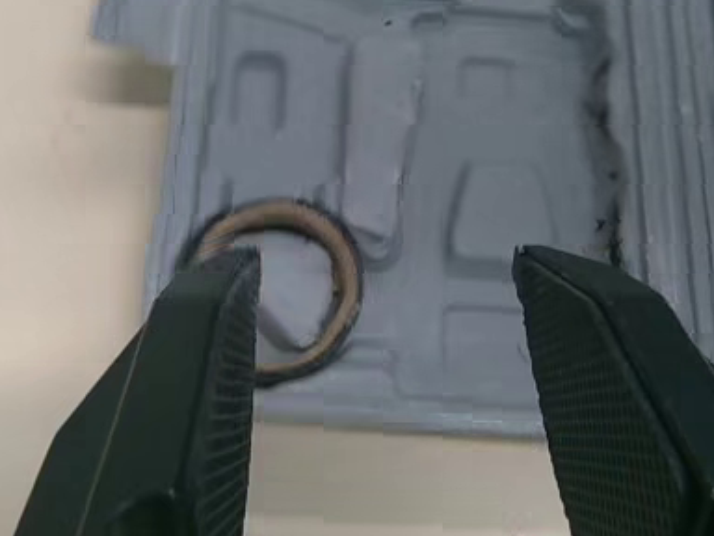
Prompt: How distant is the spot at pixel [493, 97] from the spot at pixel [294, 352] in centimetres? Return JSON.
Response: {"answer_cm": 9}

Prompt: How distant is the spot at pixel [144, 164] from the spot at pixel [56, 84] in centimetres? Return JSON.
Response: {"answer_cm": 3}

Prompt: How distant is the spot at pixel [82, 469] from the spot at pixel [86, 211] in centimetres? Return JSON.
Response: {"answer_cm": 13}

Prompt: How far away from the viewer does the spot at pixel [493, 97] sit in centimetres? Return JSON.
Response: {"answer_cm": 19}

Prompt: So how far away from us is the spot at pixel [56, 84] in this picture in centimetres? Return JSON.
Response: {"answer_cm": 18}

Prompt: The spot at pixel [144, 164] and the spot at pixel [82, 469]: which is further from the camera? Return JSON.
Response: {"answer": "spot at pixel [144, 164]"}

